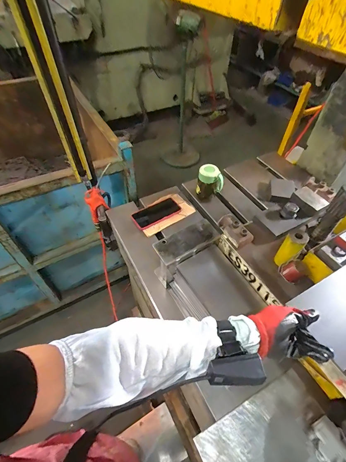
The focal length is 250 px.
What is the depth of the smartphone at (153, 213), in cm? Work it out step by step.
Edges: (136, 223), (176, 202)
Physical size across the view ≈ 15.3 cm
Size in pixels = √((176 − 136)² + (223 − 202)²) = 45 px
Depth = focal length × physical size ÷ size in pixels = 250 × 15.3 ÷ 45 = 85.0 cm
